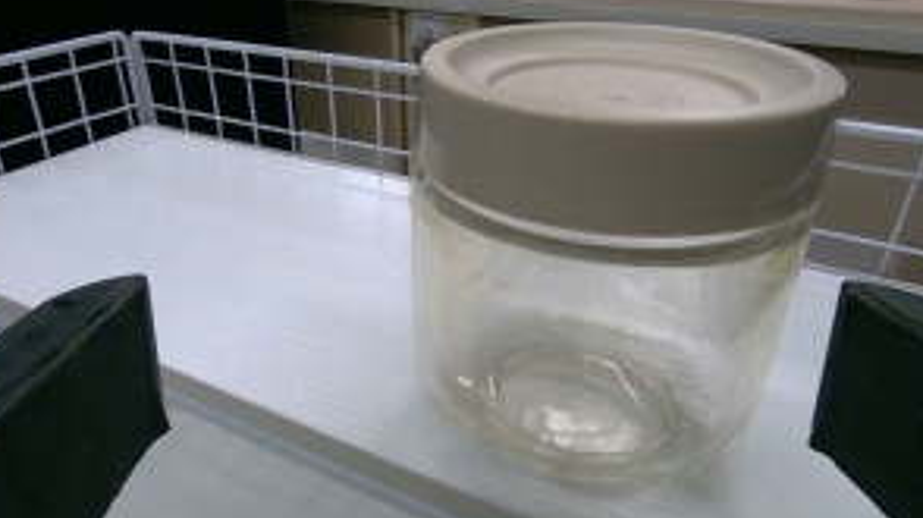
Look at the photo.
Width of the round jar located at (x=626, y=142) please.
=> approximately 7.6 centimetres
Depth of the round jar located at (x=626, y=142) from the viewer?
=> approximately 10.5 centimetres
